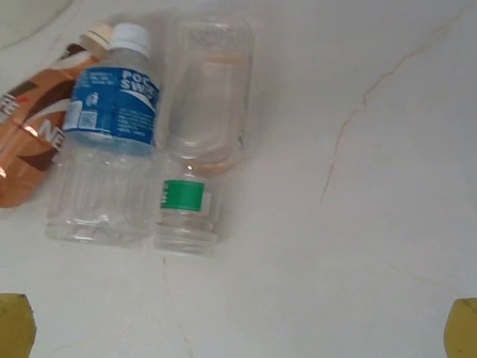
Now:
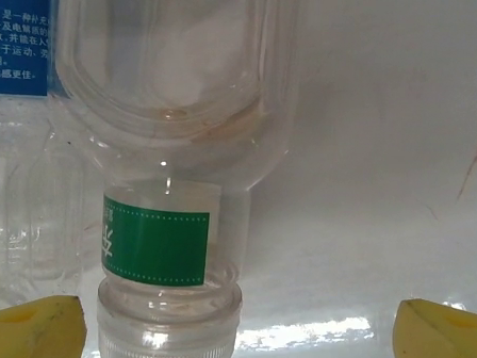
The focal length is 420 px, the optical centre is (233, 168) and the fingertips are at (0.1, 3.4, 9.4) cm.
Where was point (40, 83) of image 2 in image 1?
[147, 138]
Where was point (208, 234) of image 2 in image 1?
[203, 192]
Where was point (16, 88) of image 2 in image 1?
[139, 138]
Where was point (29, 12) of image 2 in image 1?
[147, 114]
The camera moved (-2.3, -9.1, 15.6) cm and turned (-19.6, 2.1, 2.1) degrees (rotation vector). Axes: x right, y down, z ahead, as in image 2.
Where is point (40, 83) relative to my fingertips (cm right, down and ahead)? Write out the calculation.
Match in image 1: (147, 138)
Lens distortion: small
Without the rotation = (147, 138) rotated by (19.6, -2.1, -2.1) degrees = (118, -13)
Parallax in y = -13 − 83 = -96 px
Pixels from centre = -13 − 168 = -181 px
Depth = (focal length × move down − pixels from centre × move ahead) / parallax = (420 × (-9.1) − (-181) × 15.6) / (-96) = (-3822 − (-2823.6)) / (-96) = -998.4 / (-96) = 10.4 cm
Right of the camera = (x − centre x) × depth / focal length = (40 − 233) × 10.4 / 420 = -4.8 cm
Down from the camera = (y − centre y) × depth / focal length = (83 − 168) × 10.4 / 420 = -2.1 cm
From the fingertips = (right, down, depth) − fingertips = (-4.8, -2.1, 10.4) − (0.1, 3.4, 9.4) = (-4.9, -5.5, 1.0) cm
Is that point where the fingertips would close? no
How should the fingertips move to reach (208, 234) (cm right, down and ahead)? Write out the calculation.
Match in image 1: (203, 192)
Lens distortion: small
Without the rotation = (203, 192) rotated by (19.6, -2.1, -2.1) degrees = (184, 46)
Parallax in y = 46 − 234 = -188 px
Pixels from centre = 46 − 168 = -122 px
Depth = (focal length × move down − pixels from centre × move ahead) / parallax = (420 × (-9.1) − (-122) × 15.6) / (-188) = (-3822 − (-1903.2)) / (-188) = -1918.8 / (-188) = 10.2 cm
Right of the camera = (x − centre x) × depth / focal length = (208 − 233) × 10.2 / 420 = -0.6 cm
Down from the camera = (y − centre y) × depth / focal length = (234 − 168) × 10.2 / 420 = 1.6 cm
From the fingertips = (right, down, depth) − fingertips = (-0.6, 1.6, 10.2) − (0.1, 3.4, 9.4) = (-0.7, -1.8, 0.8) cm
Is that point where the fingertips would close? maybe
